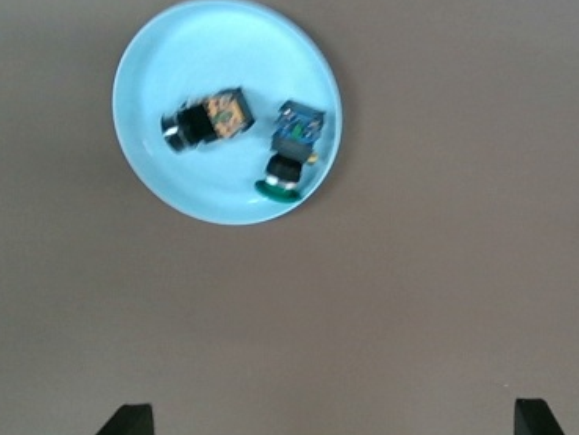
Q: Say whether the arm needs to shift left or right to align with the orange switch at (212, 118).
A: left
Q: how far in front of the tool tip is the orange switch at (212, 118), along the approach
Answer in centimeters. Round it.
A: 32
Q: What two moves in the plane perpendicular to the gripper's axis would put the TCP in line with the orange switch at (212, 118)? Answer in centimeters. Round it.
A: 12 left and 8 up
